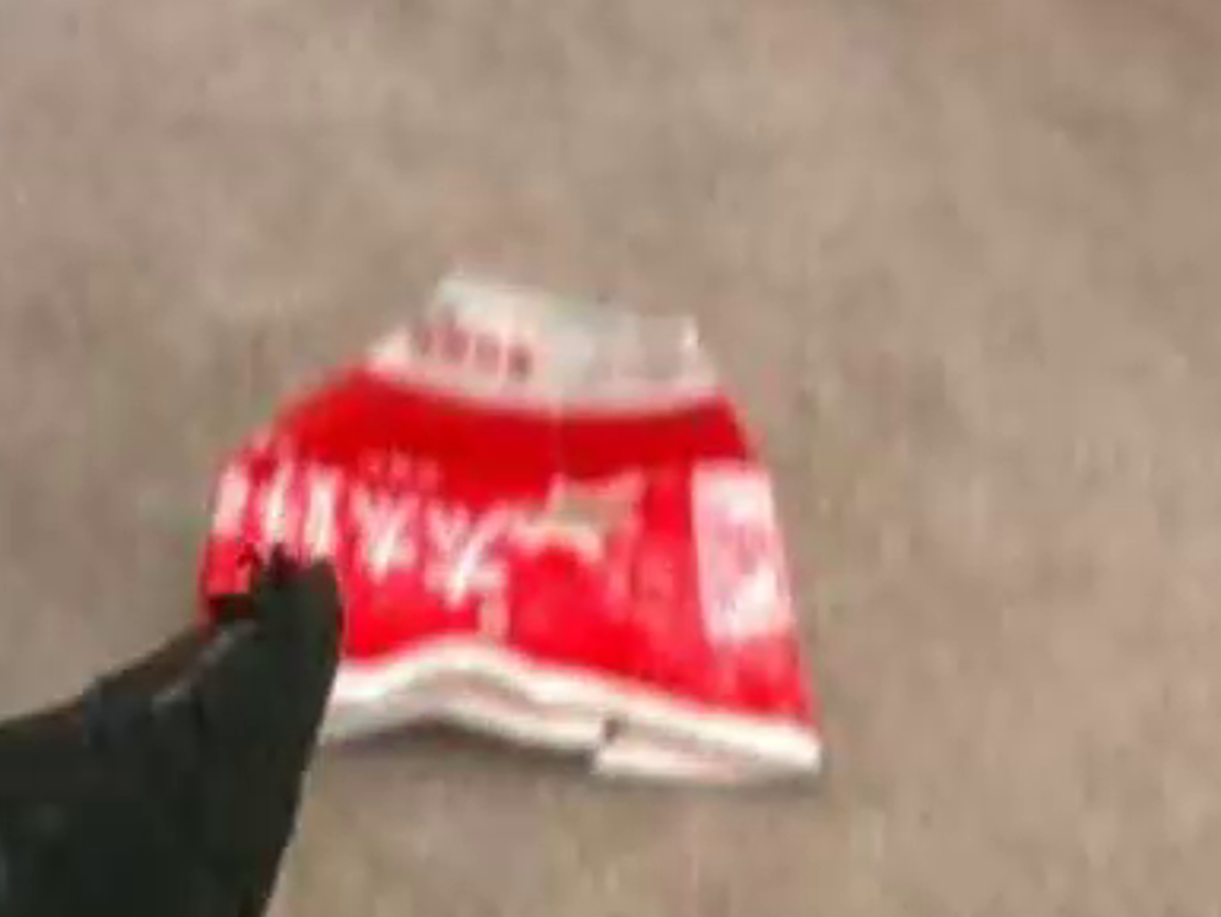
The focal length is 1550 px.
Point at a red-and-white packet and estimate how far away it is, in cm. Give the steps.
Position in the image: (531, 487)
Edges: (221, 485), (784, 557)
Apparent size = sqrt((784 - 221)**2 + (557 - 485)**2) = 568 px
Actual size ~ 14.8 cm
Distance = focal length * actual size / apparent size = 1550 * 14.8 / 568 = 40.4 cm
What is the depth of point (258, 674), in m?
0.111
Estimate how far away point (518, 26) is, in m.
0.617
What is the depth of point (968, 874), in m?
0.427
